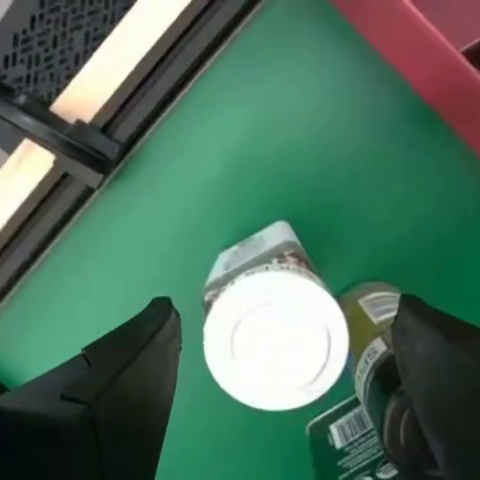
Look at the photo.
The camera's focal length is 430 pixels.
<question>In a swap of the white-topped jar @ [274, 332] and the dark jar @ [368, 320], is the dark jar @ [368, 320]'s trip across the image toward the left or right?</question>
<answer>left</answer>
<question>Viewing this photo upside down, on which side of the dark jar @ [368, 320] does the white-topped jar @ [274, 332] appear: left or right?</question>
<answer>right</answer>
